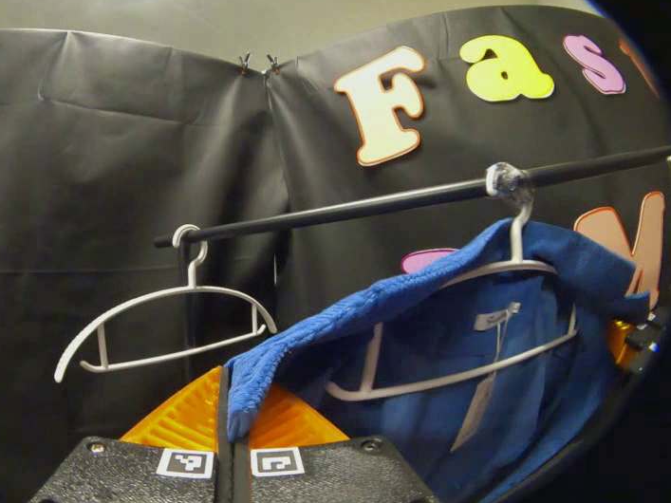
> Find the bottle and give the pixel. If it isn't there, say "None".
None
> Need depth of the black rail seen at (387, 205) from the camera. Give it in millimetres. Reply in plain English. If it isn't there, say "None".
It's 264 mm away.
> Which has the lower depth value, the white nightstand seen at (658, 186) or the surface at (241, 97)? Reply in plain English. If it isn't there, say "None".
None
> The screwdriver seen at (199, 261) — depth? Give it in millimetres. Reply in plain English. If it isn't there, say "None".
None
